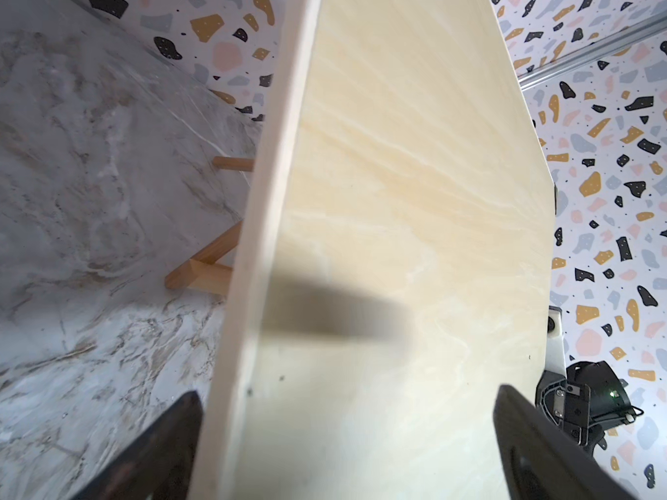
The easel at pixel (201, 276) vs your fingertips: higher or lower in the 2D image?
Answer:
higher
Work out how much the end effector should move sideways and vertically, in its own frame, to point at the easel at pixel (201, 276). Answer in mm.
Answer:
168 mm to the left, 135 mm down
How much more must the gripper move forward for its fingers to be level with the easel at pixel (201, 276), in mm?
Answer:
approximately 240 mm
